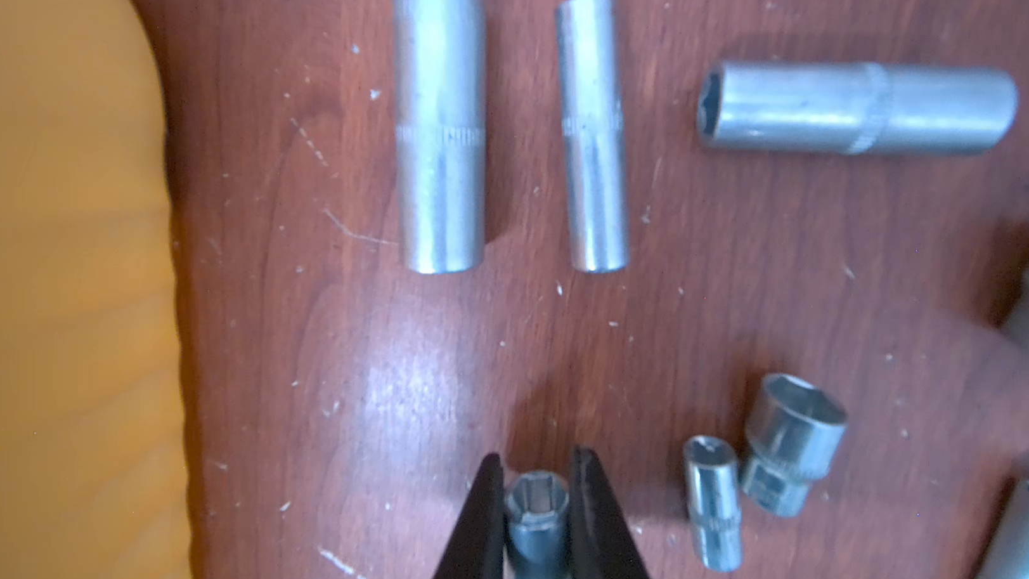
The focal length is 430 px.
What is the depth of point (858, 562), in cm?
10.0
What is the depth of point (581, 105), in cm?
7.8
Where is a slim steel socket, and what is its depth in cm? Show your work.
Position in the image: (440, 9)
Edge pixels: (396, 126), (484, 126)
Span in the image = 484 - 396 = 88 px
Real span ~ 1.6 cm
Distance from the camera = focal length * real span / span in the image = 430 * 1.6 / 88 = 7.8 cm
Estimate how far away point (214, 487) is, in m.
0.108
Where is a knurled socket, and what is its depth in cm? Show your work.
Position in the image: (799, 421)
Edge pixels: (763, 508), (811, 385)
Span in the image = sqrt((811 - 763)**2 + (508 - 385)**2) = 132 px
Real span ~ 2.5 cm
Distance from the camera = focal length * real span / span in the image = 430 * 2.5 / 132 = 8.1 cm
